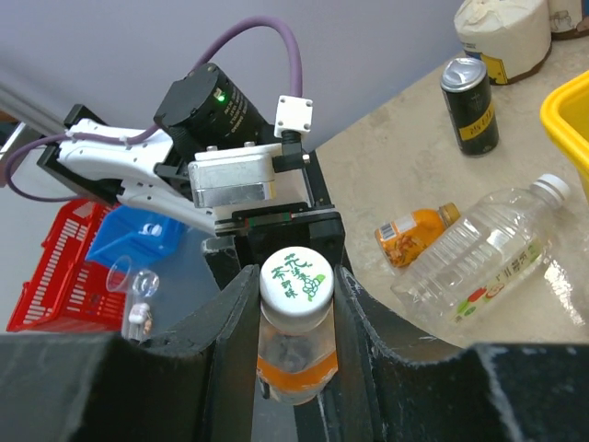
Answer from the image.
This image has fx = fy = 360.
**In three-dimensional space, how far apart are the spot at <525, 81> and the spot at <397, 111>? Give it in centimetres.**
21.5

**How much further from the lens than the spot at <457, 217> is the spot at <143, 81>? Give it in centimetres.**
14.5

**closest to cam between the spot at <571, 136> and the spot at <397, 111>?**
spot at <571, 136>

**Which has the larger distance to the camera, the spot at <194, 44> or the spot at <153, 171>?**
spot at <194, 44>

